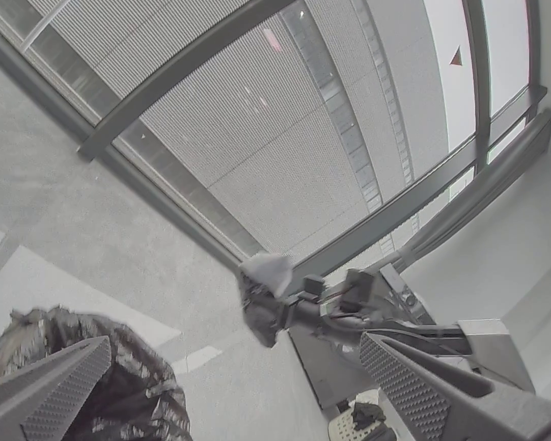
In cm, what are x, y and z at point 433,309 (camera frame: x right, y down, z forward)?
(108.2, 59.9, 165.0)

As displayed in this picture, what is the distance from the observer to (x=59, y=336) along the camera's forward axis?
0.201 metres

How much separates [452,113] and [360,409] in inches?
70.61

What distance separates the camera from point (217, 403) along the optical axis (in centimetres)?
69.5

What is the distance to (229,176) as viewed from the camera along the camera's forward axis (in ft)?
3.935

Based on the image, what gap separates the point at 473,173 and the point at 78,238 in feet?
8.257

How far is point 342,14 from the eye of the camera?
0.897 m

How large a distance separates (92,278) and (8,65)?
805 millimetres

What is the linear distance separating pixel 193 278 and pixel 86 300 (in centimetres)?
55.5

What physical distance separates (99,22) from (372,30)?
3.585ft

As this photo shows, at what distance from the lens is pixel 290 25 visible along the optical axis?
34.05 inches

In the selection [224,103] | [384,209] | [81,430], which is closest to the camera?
[81,430]

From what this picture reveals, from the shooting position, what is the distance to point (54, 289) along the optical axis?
1.403 ft

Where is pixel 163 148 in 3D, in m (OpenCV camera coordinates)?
(-0.457, -0.296, 0.998)

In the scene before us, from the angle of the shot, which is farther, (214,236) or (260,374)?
(214,236)

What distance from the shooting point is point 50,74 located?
2.136ft

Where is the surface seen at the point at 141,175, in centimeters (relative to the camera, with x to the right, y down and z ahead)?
(-56.2, -19.0, 101.1)

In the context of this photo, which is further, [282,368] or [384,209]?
[384,209]

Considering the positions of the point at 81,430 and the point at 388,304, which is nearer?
the point at 81,430

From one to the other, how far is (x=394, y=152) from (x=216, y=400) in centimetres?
151.7

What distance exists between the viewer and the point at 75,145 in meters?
0.750

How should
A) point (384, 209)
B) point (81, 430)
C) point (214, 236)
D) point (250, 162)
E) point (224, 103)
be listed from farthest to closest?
point (384, 209) → point (214, 236) → point (250, 162) → point (224, 103) → point (81, 430)

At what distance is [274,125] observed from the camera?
1.117m
